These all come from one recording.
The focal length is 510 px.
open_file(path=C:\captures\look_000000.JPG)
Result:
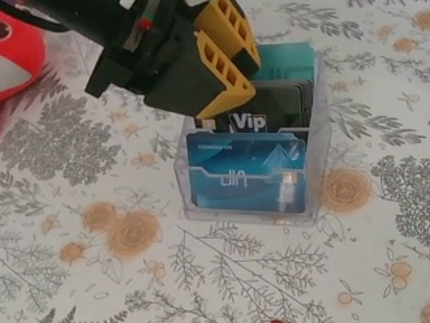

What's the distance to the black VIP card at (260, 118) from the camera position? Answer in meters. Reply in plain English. It's roughly 0.40 metres from the lens.
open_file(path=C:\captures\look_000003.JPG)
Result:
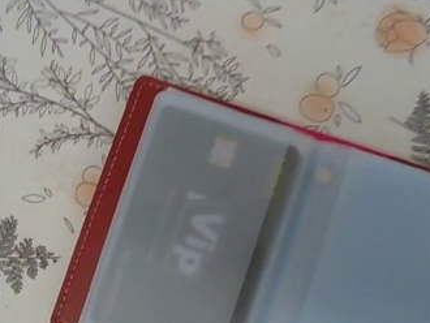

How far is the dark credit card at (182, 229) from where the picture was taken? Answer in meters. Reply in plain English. It's about 0.19 metres away.
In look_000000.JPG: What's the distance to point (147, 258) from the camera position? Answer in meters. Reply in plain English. Somewhere near 0.40 metres.
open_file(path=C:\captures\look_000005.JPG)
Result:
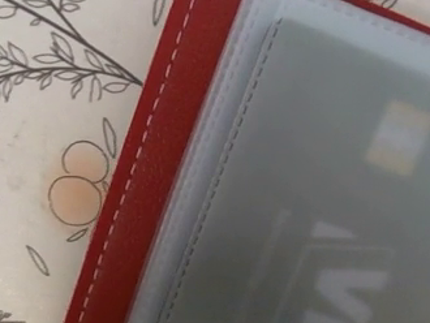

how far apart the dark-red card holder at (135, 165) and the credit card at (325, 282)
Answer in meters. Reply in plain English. ~0.04 metres
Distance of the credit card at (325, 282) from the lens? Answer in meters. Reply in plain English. The depth is 0.09 metres.
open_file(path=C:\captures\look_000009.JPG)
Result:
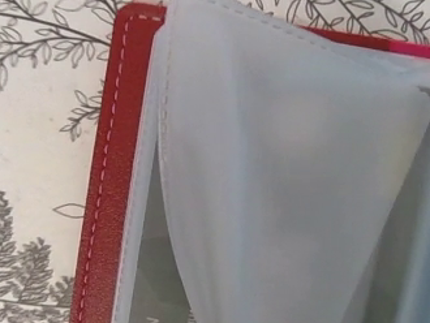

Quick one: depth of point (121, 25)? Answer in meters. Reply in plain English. About 0.12 metres from the camera.
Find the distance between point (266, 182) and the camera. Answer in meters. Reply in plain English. 0.11 metres, roughly.
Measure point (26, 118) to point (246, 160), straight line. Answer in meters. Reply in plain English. I get 0.05 metres.
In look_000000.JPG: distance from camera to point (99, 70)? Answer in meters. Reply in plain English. I'd say 0.31 metres.
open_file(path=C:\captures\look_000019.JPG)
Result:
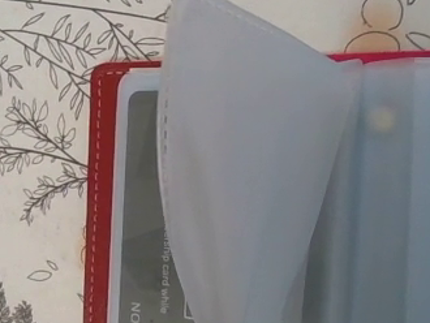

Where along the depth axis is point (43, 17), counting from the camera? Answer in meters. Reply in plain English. Around 0.16 metres.
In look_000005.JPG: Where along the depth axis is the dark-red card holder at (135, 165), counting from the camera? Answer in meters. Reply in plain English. Its depth is about 0.09 metres.
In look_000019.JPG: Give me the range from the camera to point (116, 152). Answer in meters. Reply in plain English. I'd estimate 0.14 metres.
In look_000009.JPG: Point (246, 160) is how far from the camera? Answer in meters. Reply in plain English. About 0.11 metres.
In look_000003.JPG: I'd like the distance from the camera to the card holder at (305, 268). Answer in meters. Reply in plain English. Roughly 0.18 metres.
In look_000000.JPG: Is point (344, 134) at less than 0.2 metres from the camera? No
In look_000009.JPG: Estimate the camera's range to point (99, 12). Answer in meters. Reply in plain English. About 0.12 metres.
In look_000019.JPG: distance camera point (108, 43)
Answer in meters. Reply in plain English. Around 0.15 metres.
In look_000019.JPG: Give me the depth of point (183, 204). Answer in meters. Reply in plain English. It's 0.10 metres away.
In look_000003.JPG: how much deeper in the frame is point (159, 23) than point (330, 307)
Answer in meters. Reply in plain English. Around 0.03 metres, I think.
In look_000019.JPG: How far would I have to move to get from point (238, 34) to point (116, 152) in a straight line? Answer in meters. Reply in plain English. My estimate is 0.05 metres.
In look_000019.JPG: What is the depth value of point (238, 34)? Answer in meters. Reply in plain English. Roughly 0.11 metres from the viewpoint.
